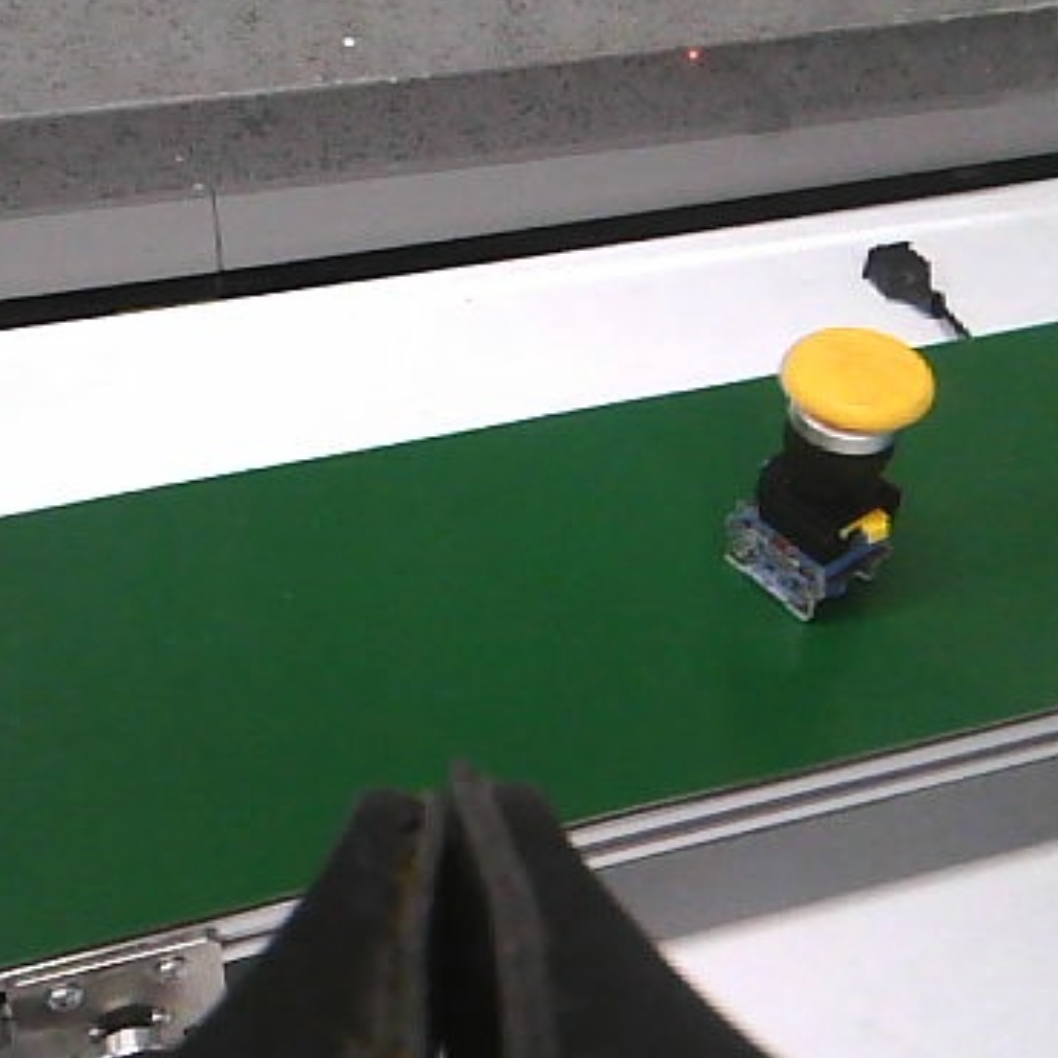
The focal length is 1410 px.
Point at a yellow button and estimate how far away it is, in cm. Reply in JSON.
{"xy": [852, 378], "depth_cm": 35.8}
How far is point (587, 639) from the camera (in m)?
0.397
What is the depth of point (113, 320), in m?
0.602
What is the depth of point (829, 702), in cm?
38.3
